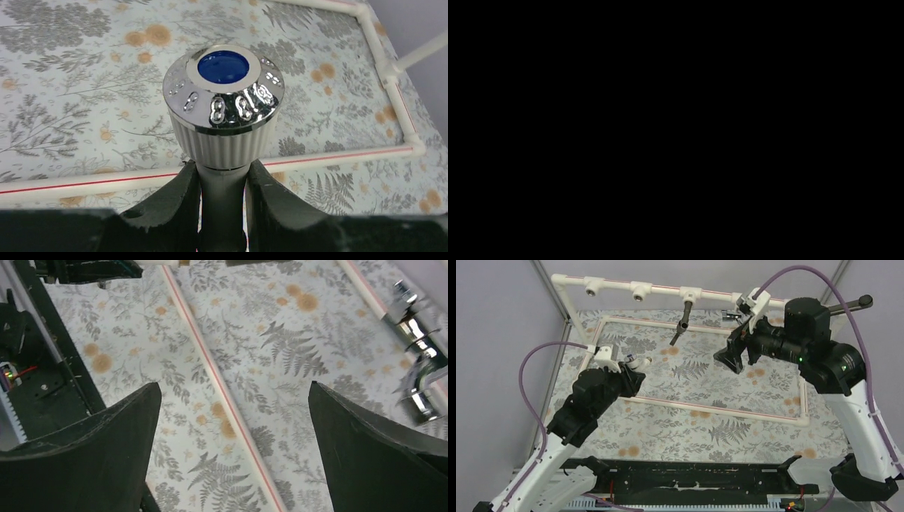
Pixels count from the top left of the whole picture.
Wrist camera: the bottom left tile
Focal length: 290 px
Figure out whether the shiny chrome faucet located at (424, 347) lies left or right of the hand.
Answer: Right!
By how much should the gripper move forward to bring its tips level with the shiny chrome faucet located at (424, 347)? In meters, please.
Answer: Around 0.042 meters to go.
